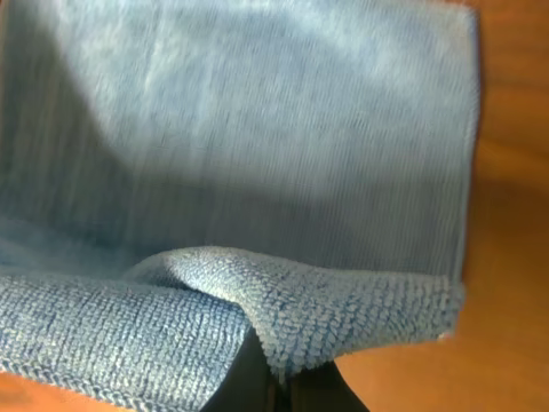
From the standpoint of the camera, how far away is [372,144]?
180mm

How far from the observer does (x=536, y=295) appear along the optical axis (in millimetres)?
156

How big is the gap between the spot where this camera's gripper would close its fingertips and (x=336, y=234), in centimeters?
9.3

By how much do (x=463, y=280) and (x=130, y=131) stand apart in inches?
7.61

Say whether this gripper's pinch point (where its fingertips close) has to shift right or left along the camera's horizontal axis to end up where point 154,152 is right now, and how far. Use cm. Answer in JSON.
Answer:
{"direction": "left", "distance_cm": 6.8}

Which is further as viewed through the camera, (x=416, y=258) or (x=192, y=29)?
(x=192, y=29)

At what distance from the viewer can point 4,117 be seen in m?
0.247

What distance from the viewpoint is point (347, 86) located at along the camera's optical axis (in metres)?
0.186

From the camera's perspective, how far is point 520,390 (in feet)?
0.505

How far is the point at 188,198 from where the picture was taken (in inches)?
8.01

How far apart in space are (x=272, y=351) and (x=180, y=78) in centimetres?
18.1

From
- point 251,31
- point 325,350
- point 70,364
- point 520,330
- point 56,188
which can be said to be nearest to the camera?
point 325,350

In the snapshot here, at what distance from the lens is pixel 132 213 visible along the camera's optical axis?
0.212m

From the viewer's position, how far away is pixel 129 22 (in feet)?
0.739

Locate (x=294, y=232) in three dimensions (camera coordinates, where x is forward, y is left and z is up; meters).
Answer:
(0.186, -0.010, -0.013)

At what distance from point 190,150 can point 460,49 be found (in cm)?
14.5

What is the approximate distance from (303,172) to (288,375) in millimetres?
131

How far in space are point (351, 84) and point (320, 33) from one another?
3.3cm

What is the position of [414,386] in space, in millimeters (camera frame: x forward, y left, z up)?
(165, -63, -81)

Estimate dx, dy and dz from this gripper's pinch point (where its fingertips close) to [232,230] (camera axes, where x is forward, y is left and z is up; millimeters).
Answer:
(100, 22, 22)

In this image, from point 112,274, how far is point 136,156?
0.222ft

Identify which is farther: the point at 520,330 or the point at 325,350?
the point at 520,330

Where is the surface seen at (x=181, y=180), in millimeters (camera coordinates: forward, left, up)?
(206, 52, 14)

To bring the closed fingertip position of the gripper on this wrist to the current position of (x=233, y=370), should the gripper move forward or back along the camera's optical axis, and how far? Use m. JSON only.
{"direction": "back", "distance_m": 0.026}

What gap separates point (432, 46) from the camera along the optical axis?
176mm

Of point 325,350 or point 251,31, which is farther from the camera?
point 251,31

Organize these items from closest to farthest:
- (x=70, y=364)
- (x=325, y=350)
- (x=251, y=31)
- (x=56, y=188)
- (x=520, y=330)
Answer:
1. (x=325, y=350)
2. (x=70, y=364)
3. (x=520, y=330)
4. (x=251, y=31)
5. (x=56, y=188)
